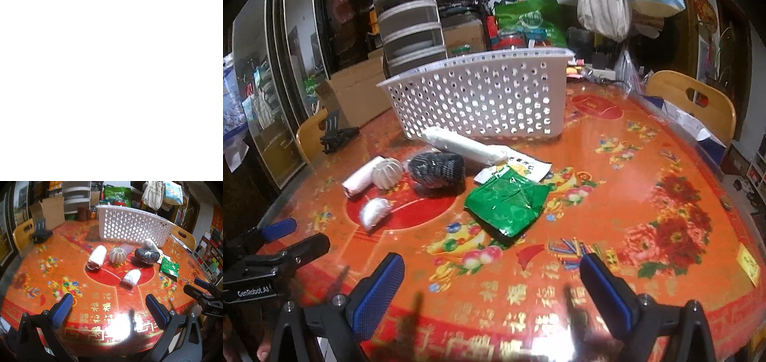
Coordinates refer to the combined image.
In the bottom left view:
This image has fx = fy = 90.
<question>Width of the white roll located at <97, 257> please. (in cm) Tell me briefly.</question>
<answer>3.4 cm</answer>
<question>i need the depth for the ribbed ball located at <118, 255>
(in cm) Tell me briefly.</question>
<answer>I'd say 18.9 cm.</answer>
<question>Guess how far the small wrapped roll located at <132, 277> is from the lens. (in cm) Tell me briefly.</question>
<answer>I'd say 15.8 cm.</answer>
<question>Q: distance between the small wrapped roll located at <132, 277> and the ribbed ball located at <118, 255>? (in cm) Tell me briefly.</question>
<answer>The distance is about 6.2 cm.</answer>
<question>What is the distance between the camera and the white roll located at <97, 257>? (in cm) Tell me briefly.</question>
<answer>Looks like 18.4 cm.</answer>
